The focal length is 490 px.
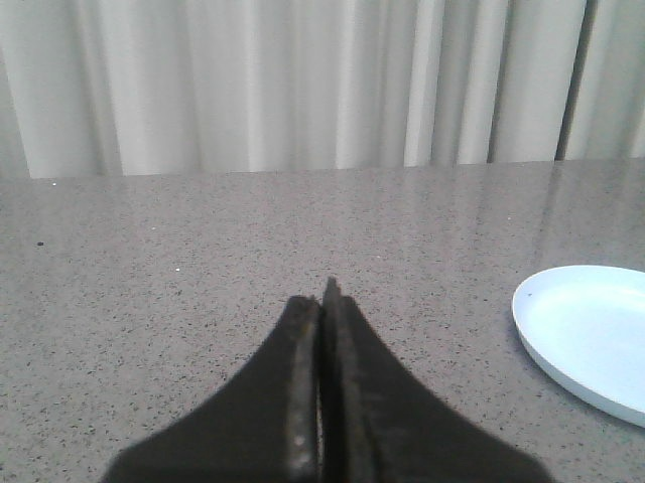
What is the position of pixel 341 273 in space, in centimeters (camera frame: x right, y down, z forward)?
(1.7, 5.2, 47.7)

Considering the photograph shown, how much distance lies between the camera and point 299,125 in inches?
29.41

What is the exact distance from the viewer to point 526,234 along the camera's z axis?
55.5cm

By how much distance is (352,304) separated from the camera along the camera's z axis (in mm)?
114

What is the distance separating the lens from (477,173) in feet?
2.424

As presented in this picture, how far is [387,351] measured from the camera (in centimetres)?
9.2

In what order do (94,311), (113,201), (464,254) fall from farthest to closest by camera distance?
1. (113,201)
2. (464,254)
3. (94,311)

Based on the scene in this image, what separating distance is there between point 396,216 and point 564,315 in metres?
0.233

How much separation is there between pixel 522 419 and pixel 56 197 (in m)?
0.599

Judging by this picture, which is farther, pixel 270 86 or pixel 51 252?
pixel 270 86

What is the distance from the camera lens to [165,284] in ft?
1.508

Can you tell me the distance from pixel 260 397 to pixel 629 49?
0.872m

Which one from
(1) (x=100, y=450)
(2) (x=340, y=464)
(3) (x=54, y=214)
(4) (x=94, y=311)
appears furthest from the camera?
(3) (x=54, y=214)

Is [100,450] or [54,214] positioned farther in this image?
[54,214]

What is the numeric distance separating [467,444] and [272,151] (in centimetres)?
70.4

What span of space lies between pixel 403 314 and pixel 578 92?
0.557m

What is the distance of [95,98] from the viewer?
0.700m

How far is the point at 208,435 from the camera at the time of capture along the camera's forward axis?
0.209ft

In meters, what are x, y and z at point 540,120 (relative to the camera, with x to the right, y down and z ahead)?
(0.340, -0.155, 0.779)

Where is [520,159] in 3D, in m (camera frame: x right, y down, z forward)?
(0.321, -0.097, 0.808)

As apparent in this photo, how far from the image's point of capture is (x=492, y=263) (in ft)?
1.625

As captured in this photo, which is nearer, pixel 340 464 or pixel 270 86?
pixel 340 464

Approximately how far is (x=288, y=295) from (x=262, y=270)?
52mm
